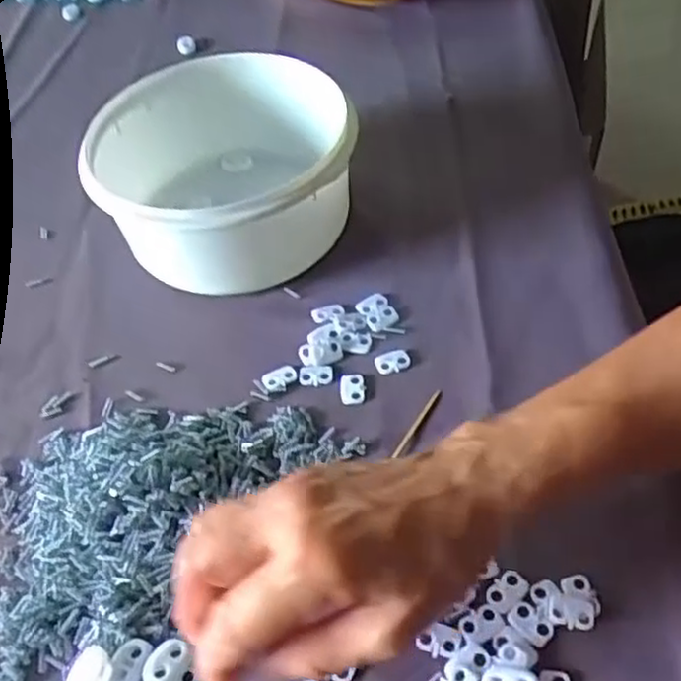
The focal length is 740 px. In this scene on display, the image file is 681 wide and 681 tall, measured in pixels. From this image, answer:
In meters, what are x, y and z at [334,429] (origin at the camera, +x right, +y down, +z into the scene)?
(-0.003, 0.046, 0.383)

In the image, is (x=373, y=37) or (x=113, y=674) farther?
(x=373, y=37)

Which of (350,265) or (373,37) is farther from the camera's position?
(373,37)

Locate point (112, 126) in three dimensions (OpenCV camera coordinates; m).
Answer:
(-0.142, -0.133, 0.459)

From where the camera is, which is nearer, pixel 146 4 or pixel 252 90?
pixel 252 90

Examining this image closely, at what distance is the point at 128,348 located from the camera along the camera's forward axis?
42.6 centimetres

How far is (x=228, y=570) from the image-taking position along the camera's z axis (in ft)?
0.867

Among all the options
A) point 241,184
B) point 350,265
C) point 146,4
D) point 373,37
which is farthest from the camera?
point 146,4

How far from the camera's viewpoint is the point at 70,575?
0.335 m

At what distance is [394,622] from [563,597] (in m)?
0.101

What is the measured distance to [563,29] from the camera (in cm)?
103.8

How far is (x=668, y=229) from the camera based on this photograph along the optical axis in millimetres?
791

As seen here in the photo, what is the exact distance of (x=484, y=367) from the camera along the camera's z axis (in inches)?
15.79

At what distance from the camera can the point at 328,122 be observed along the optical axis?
479mm

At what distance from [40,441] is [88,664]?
129mm

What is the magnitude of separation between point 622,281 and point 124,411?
12.14 inches

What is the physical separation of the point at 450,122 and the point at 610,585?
0.363 m

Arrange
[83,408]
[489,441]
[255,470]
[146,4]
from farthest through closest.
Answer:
[146,4]
[83,408]
[255,470]
[489,441]

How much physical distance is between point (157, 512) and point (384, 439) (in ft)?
0.384

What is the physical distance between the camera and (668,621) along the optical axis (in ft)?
1.019

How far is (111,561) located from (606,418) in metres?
0.224

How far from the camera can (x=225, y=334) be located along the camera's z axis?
42.8 cm

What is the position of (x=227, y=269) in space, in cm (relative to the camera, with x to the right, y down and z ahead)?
(-6.5, -4.1, 42.2)
